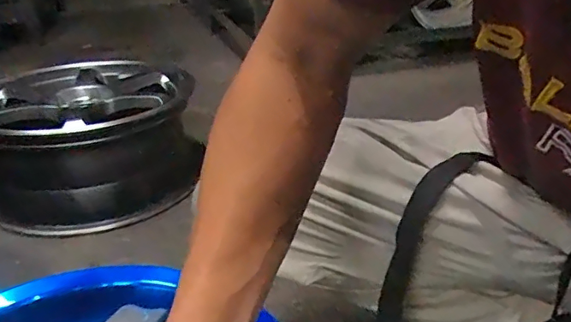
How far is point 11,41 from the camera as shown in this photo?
2062 mm

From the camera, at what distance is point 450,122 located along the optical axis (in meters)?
0.533

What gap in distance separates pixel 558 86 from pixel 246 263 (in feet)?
0.663

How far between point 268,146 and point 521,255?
236 mm

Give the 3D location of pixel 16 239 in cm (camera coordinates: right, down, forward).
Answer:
(-49.0, 14.3, 87.7)

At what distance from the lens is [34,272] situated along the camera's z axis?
83.5cm

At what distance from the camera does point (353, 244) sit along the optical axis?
1.618ft

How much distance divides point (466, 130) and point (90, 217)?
70.2 cm

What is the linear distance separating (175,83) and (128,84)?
4.01 inches

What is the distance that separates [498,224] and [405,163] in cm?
9.7

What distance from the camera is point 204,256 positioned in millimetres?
310

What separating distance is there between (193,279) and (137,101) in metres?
0.725

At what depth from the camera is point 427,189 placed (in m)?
0.444

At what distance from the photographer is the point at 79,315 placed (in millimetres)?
532

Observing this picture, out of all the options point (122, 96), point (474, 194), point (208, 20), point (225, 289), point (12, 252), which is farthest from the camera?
point (208, 20)

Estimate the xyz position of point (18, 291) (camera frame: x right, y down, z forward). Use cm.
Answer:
(-28.7, 14.0, 51.5)

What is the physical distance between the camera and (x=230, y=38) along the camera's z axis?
6.467 ft

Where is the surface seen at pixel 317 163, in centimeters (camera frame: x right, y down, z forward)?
(2.3, 0.2, 35.6)

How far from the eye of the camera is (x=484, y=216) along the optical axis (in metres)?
0.418

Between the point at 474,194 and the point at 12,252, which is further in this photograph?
the point at 12,252

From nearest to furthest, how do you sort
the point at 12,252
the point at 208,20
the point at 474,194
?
1. the point at 474,194
2. the point at 12,252
3. the point at 208,20

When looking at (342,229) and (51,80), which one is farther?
(51,80)

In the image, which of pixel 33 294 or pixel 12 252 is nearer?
pixel 33 294
